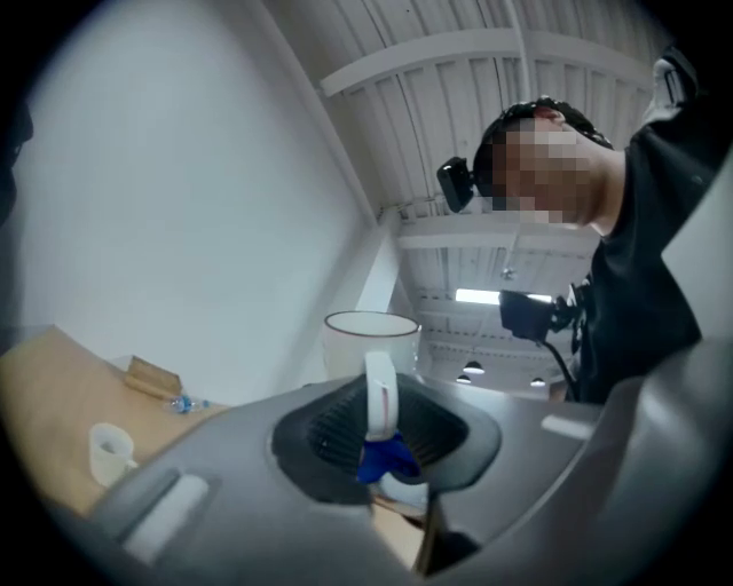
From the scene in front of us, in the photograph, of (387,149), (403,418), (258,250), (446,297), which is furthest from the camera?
(446,297)

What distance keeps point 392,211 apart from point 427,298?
1963 millimetres

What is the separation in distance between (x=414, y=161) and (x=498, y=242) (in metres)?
1.16

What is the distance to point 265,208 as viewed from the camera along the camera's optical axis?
811 mm

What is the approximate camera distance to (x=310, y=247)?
113.3cm

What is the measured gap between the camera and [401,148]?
1.33 metres

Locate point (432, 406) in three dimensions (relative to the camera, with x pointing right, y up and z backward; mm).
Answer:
(30, -57, -72)

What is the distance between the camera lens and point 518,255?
182.4 cm

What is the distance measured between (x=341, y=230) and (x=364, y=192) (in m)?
0.44

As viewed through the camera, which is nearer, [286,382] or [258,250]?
[258,250]

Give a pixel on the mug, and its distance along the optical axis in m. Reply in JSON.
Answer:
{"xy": [369, 345], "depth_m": 0.109}

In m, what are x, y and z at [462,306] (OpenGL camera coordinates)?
(1.760, -0.300, -3.114)

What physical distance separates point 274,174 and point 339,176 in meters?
0.64

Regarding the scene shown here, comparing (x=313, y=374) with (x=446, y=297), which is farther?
(x=446, y=297)

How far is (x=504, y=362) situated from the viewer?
350.9 centimetres

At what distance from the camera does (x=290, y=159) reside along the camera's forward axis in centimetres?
87.6

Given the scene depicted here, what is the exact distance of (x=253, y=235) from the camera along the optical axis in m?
0.78

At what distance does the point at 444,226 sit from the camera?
173.2 cm
